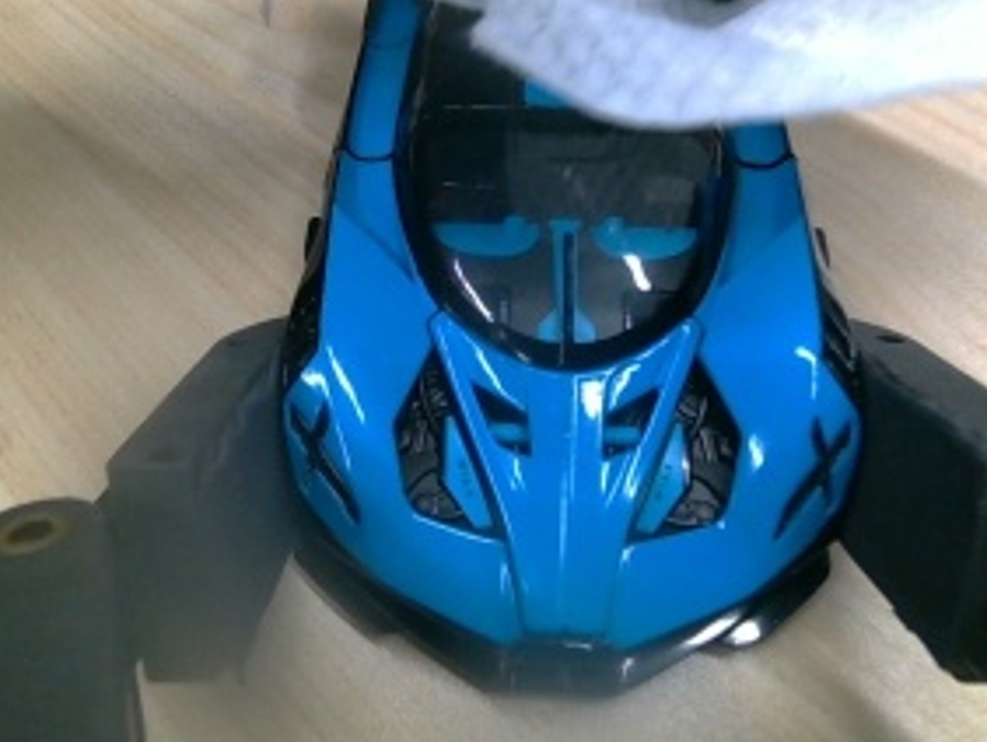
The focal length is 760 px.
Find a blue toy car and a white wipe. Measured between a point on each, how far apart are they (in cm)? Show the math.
Blue toy car: pixel (572, 418), depth ≈ 8.1 cm
White wipe: pixel (855, 22), depth ≈ 7.3 cm
Offset in the image plane ≈ 4.7 cm
Depth offset = 8.1 − 7.3 = 0.8 cm
Distance = √(offset in the image plane² + depth offset²) = √(4.7² + 0.8²) = 4.8 cm
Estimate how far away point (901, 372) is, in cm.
7.2
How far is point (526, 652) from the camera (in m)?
0.079
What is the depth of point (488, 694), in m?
0.090
